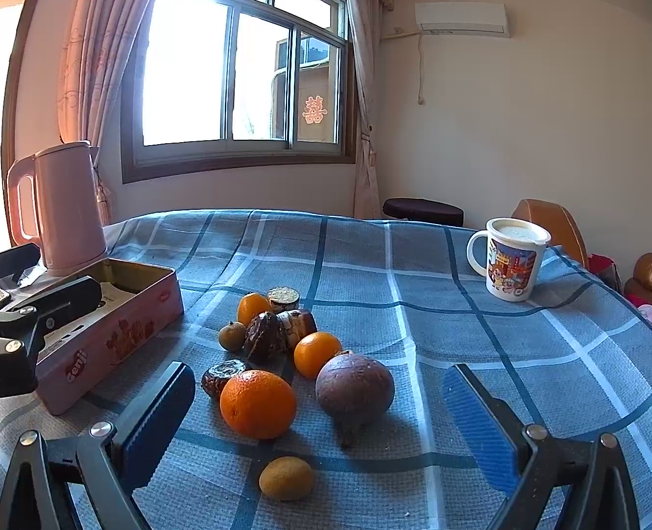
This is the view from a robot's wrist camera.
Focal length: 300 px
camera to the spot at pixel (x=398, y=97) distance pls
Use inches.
~89.7in
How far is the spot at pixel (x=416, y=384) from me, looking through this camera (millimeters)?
~211mm
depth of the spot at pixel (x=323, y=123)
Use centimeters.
~218.8cm
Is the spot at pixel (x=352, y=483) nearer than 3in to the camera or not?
no
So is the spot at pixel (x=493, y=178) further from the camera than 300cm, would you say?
no
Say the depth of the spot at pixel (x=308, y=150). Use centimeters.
~200.2cm
